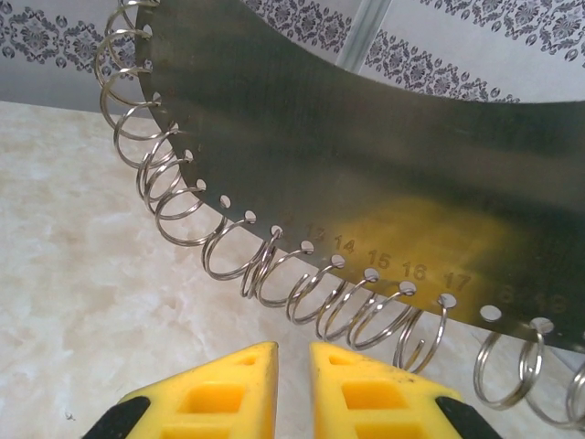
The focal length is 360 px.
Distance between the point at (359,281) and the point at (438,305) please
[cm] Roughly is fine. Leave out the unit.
2
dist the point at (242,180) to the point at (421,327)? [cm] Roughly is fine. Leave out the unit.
37
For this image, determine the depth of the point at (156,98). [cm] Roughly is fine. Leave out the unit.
11
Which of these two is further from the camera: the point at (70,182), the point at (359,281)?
point at (70,182)
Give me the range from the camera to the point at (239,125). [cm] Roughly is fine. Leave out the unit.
10
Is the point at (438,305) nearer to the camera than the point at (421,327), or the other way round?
point at (438,305)
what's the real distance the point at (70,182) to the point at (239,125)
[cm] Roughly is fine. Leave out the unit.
37
